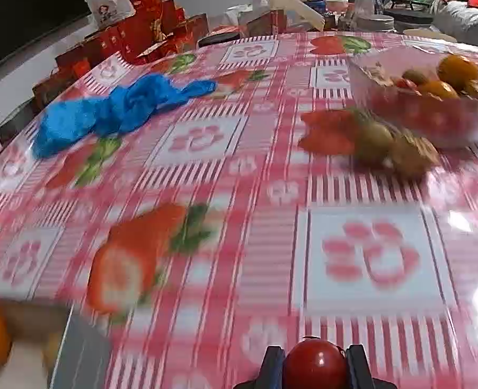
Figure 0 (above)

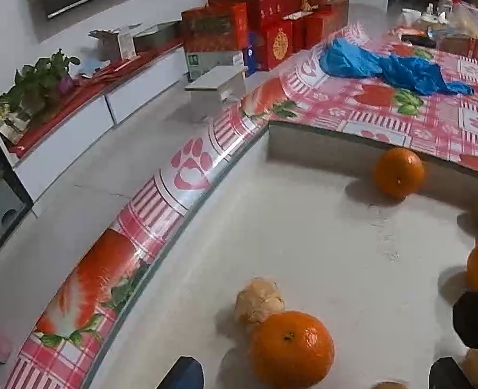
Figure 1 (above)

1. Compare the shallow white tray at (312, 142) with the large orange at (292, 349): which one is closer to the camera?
the large orange
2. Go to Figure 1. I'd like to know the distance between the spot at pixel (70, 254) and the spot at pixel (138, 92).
94.7 centimetres
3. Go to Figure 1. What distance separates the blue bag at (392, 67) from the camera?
42.4 centimetres
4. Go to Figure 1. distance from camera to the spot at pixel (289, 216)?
23.4 centimetres
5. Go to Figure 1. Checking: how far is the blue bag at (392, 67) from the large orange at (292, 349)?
44.0 centimetres
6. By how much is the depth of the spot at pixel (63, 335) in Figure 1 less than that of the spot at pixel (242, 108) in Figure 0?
13.5 centimetres
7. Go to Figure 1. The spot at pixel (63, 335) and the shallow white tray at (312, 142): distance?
23.2 centimetres
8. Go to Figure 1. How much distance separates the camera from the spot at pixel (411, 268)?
18.4 centimetres
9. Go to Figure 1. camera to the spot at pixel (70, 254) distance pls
105.4 centimetres
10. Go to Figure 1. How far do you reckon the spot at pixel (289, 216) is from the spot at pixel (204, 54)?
184.2 centimetres
